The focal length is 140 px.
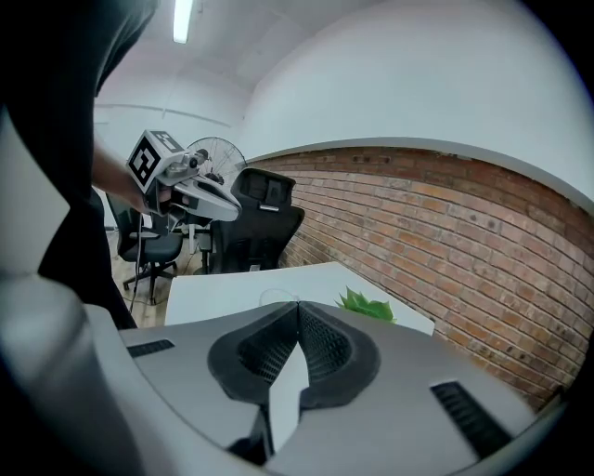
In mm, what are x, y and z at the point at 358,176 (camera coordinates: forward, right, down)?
(742, 357, -349)

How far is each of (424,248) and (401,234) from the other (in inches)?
4.90

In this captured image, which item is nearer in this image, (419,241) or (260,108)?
(419,241)

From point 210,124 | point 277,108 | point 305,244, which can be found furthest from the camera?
point 210,124

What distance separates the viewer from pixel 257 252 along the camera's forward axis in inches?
34.21

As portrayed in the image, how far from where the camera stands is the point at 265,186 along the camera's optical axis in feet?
2.13

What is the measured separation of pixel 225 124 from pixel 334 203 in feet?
8.57

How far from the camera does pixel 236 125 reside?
208.7 centimetres

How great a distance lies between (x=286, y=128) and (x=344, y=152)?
0.64m

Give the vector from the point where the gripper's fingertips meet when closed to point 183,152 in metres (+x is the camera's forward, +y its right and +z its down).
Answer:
(0.066, -0.180, -0.190)

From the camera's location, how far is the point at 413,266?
52.9 cm

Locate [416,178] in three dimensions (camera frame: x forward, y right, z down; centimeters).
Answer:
(51.0, 55.3, -27.1)

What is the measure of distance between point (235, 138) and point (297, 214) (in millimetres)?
2447

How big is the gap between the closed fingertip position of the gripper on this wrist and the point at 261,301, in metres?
0.22

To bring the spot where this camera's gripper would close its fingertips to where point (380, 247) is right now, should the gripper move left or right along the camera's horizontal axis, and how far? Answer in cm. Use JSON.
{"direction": "right", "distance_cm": 43.1}

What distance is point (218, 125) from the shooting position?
1.92m

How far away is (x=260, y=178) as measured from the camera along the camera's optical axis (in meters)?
0.64

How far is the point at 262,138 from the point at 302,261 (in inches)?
58.36

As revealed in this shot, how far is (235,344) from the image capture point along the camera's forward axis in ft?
0.20

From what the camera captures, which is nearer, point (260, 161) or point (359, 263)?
point (359, 263)

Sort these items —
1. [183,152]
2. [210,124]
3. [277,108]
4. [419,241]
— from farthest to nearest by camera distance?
[210,124], [277,108], [419,241], [183,152]

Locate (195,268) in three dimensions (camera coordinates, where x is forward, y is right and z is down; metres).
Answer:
(1.517, -1.279, 0.402)

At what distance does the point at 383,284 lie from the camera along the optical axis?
0.63 m

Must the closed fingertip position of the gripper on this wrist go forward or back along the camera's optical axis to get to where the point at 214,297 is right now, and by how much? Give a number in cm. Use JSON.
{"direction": "forward", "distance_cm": 25.4}

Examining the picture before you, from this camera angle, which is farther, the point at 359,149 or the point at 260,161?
the point at 260,161

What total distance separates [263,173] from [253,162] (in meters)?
1.55

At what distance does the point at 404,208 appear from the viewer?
565mm
